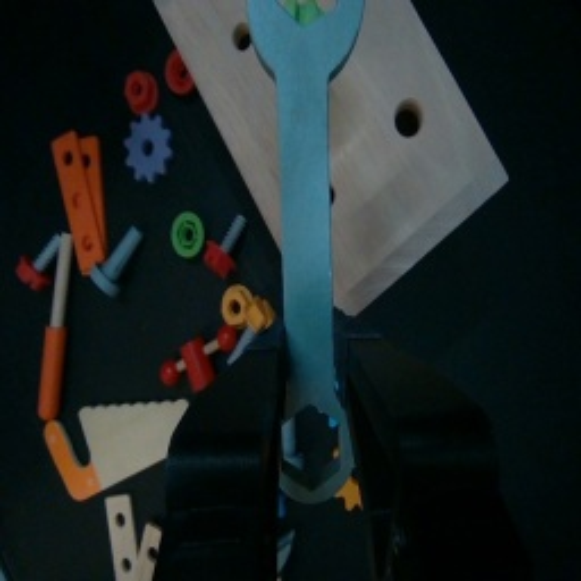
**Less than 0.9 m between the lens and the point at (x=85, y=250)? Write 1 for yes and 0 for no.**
1

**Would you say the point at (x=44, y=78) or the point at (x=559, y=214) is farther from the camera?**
The point at (x=44, y=78).

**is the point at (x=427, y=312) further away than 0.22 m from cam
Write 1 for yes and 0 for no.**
1

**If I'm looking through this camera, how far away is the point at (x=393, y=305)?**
0.33 m.

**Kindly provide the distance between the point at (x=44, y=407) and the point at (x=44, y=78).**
0.27 m.

